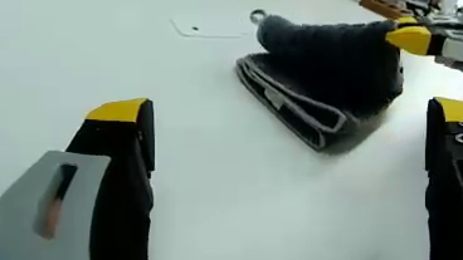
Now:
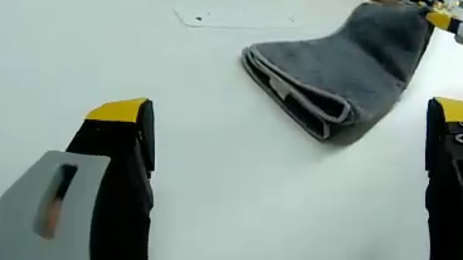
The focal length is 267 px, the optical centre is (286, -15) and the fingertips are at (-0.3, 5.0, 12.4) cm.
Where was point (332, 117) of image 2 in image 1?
[327, 127]
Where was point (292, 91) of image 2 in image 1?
[287, 101]
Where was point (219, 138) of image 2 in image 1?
[215, 146]
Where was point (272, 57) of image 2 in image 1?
[266, 68]
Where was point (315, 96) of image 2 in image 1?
[310, 106]
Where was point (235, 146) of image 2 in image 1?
[231, 154]
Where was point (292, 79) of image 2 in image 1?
[286, 90]
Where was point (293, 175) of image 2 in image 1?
[290, 182]
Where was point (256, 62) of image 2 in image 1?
[250, 73]
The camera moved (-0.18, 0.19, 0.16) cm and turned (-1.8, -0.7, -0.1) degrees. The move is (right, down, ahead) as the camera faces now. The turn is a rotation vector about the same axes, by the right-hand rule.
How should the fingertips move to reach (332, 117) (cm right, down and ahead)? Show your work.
In image 1: (327, 127)
Lens distortion: too large to triangulate
Depth by eye ≈ 21.9 cm
Right of the camera ≈ 4.2 cm
Down from the camera ≈ 11.9 cm
From the fingertips = (right, down, depth) − fingertips = (4.2, 11.9, 21.9) − (-0.3, 5.0, 12.4) = (4.5, 6.9, 9.5) cm
Would closing now pinch that exact spot? no
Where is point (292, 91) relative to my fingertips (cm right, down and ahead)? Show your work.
In image 1: (287, 101)
Lens distortion: small
Without the rotation = (287, 101) rotated by (1.8, 0.7, 0.1) degrees = (290, 91)
Parallax in x = 290 − 292 = -2 px, too small to triangulate
Depth by eye ≈ 25.6 cm
Right of the camera ≈ 0.6 cm
Down from the camera ≈ 10.7 cm
From the fingertips = (right, down, depth) − fingertips = (0.6, 10.7, 25.6) − (-0.3, 5.0, 12.4) = (0.9, 5.7, 13.2) cm
Would closing now pinch that exact spot? no
